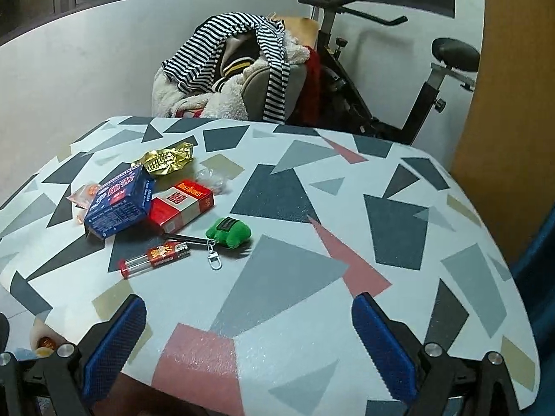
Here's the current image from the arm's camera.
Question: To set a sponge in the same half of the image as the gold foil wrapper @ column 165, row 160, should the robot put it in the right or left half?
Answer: left

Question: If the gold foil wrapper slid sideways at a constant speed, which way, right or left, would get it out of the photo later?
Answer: right

